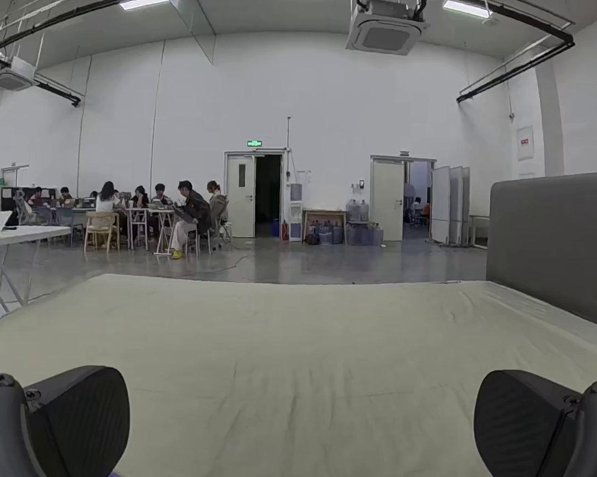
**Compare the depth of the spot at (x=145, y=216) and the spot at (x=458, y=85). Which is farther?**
The spot at (x=458, y=85).

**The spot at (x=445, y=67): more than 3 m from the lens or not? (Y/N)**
Y.

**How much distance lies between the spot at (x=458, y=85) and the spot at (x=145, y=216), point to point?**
About 8.39 m.

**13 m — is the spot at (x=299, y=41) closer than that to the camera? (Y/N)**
Y.

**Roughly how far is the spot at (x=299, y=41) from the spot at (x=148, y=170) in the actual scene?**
About 5.14 m.

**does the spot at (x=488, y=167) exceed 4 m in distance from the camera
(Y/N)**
Y.

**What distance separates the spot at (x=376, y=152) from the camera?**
About 7.35 m.

